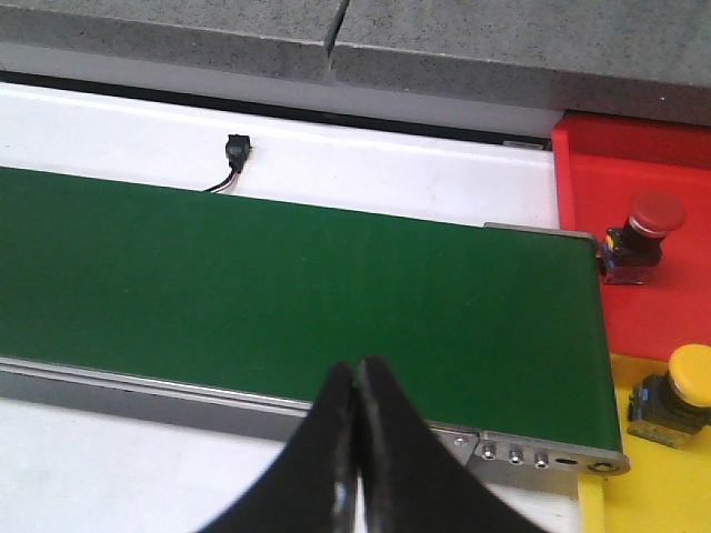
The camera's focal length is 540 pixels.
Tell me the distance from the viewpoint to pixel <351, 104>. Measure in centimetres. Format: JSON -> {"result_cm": 53.2}
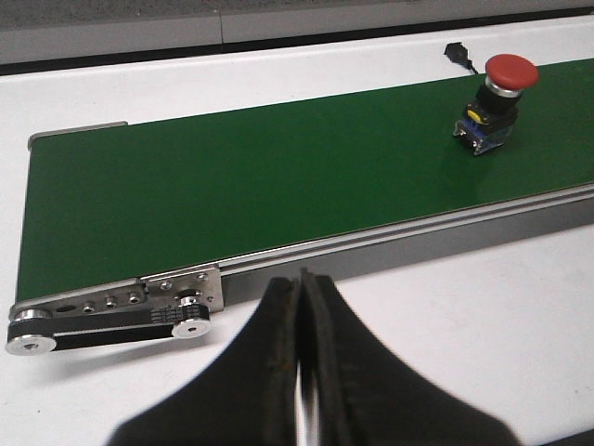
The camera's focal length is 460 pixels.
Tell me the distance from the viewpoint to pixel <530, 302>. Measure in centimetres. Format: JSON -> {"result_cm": 39.7}
